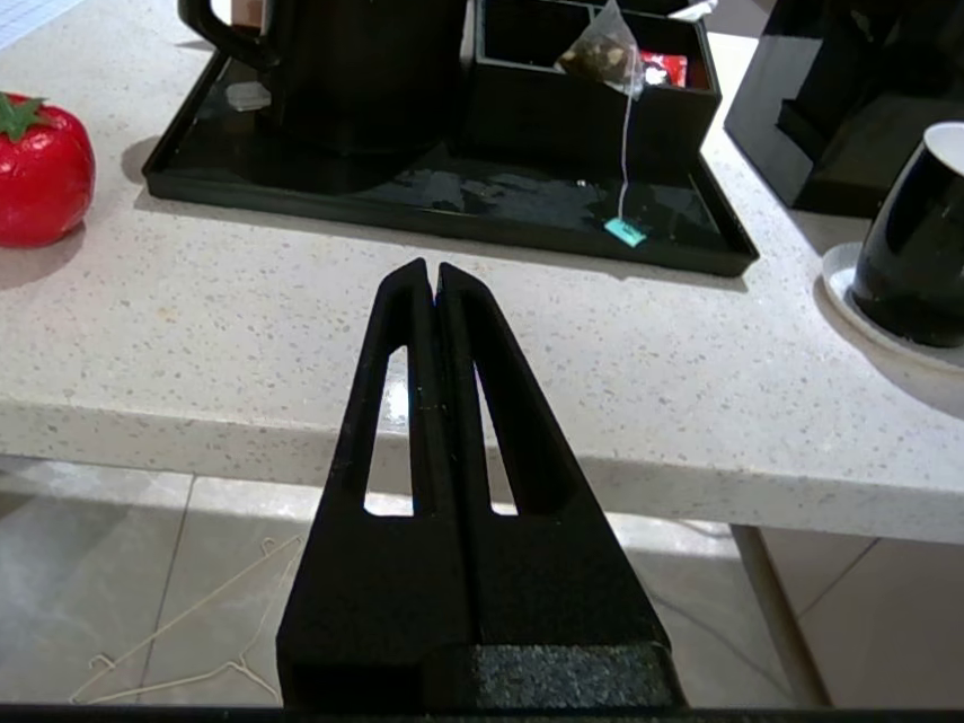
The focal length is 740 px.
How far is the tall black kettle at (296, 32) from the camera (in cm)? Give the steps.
Real span ≈ 16.2 cm
Edge pixels: (197, 32), (461, 32)
Span in the image = 461 − 197 = 264 px
Distance from the camera = focal length × real span ÷ span in the image = 740 × 16.2 ÷ 264 = 45.4 cm
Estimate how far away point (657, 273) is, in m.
0.423
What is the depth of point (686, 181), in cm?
50.8
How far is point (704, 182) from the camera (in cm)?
49.5
